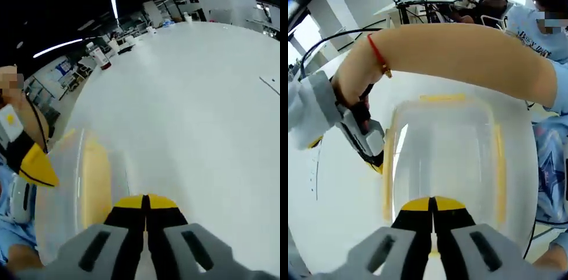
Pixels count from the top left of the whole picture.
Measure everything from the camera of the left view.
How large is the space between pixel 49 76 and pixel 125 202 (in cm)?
577.4

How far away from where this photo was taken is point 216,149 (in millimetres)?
126

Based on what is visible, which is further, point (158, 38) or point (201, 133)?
point (158, 38)

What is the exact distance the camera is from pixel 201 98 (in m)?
0.177

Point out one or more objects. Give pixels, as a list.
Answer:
- yellow latch [95, 181]

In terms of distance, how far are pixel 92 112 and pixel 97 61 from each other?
1.426ft

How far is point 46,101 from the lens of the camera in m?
3.470

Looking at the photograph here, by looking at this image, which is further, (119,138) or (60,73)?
(60,73)

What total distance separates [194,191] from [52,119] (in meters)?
4.700

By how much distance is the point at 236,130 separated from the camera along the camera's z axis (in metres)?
0.123

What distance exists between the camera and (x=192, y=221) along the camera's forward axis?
9.7cm

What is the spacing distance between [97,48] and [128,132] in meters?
0.590

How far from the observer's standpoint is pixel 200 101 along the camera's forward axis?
17.6cm

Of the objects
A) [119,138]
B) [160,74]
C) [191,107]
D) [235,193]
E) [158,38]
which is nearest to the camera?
[235,193]

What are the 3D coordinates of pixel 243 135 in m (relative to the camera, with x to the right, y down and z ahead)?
(0.130, -0.007, 0.115)

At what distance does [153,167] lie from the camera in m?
0.154

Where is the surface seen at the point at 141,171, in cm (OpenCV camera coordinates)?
(0.3, 4.1, 16.0)

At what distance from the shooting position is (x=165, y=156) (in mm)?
155
